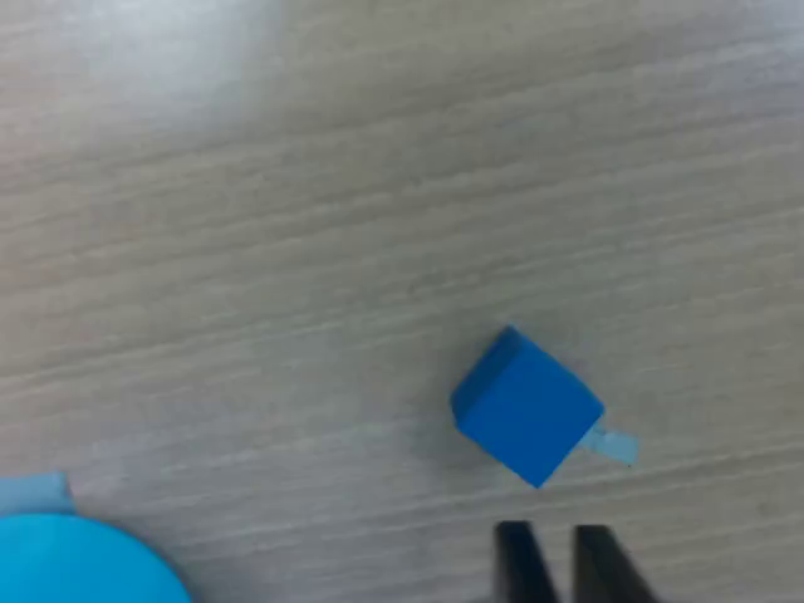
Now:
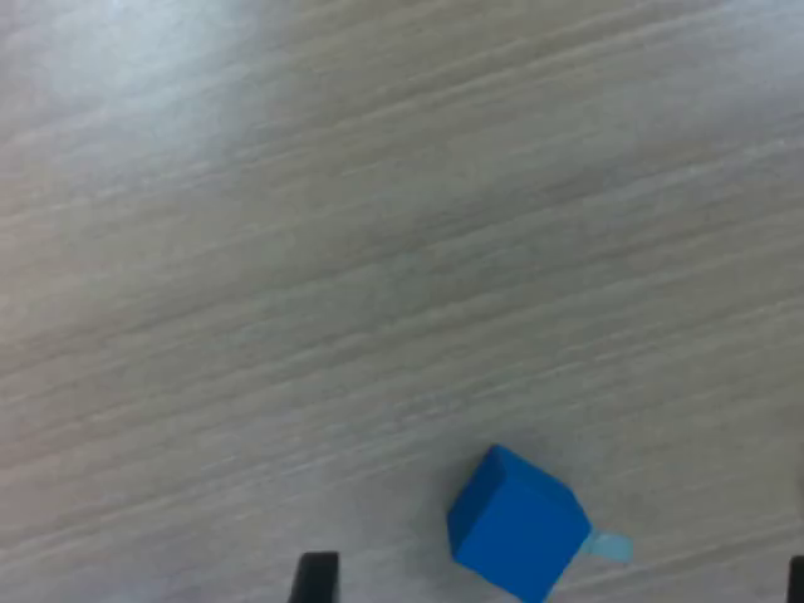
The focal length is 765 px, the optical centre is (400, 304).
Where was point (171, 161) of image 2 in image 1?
out of view
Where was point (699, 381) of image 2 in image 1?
[731, 279]
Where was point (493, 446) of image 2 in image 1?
[507, 328]
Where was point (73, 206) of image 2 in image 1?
[88, 19]
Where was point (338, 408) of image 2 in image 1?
[349, 271]
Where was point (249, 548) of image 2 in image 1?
[242, 408]
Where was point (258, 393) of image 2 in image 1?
[266, 246]
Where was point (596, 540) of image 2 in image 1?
[601, 438]
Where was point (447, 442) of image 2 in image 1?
[459, 319]
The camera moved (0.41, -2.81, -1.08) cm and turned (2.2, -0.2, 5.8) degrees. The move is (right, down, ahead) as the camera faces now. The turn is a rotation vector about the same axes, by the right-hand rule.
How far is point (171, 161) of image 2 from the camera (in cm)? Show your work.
Match in image 1: out of view, so can't triangulate
Depth: about 19.8 cm
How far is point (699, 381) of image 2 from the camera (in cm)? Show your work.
Match in image 1: (731, 279)
Lens distortion: small
Corrected for the turn = (731, 279) rotated by (-2.2, 0.2, -5.8) degrees = (731, 275)
Parallax in y = 275 - 381 = -106 px
Pixels from centre = 275 - 304 = -29 px
Depth = (focal length * move down - pixels from centre * move ahead) / parallax = (765 * (-2.81) - (-29) * (-1.08)) / (-106) = (-2149.65 - 31.32) / (-106) = -2180.97 / (-106) = 20.6 cm
